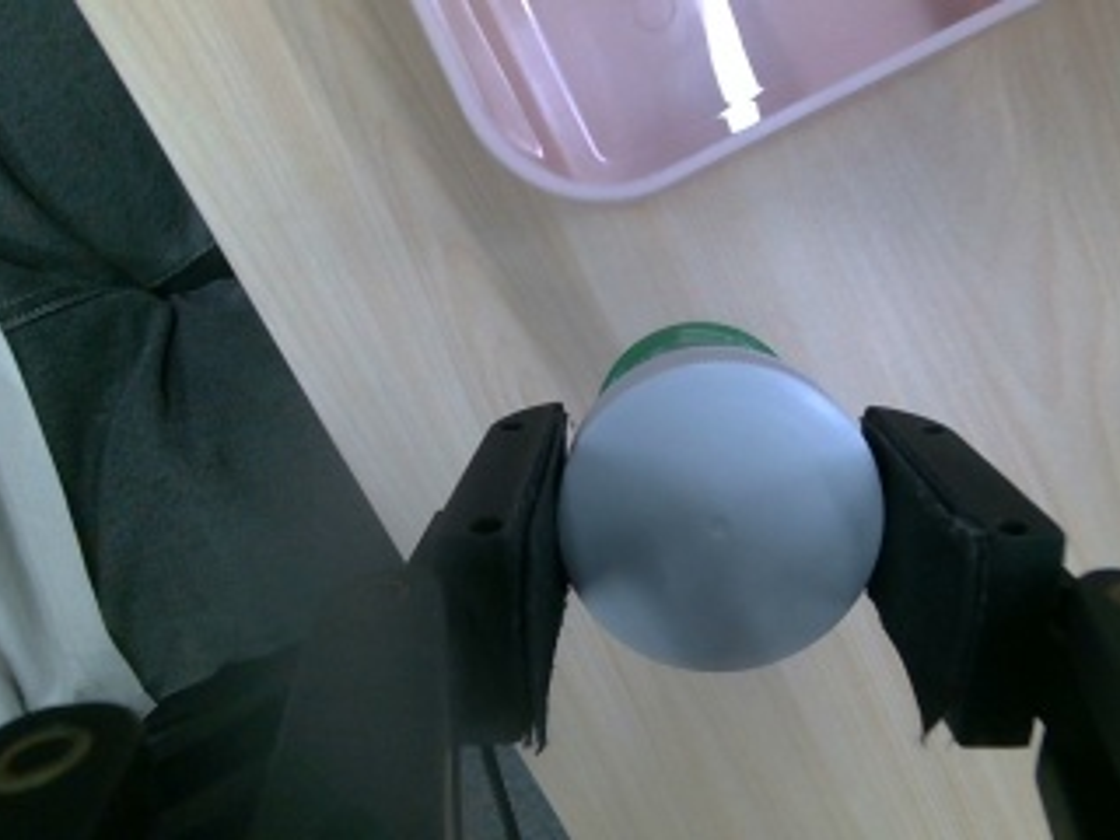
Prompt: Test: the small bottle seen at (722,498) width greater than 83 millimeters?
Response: Nope.

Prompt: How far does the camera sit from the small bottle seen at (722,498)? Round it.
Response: 3 inches.

